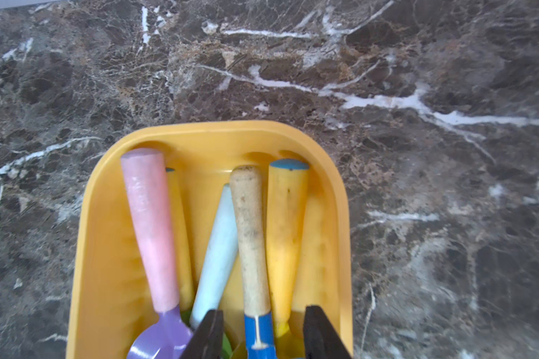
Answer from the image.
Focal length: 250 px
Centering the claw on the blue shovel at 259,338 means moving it zero centimetres left and six centimetres down.
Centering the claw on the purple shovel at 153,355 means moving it eight centimetres left and nine centimetres down.
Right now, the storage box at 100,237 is thirteen centimetres from the gripper tips.
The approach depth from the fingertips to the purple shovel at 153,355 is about four centimetres.
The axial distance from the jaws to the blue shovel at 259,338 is three centimetres.
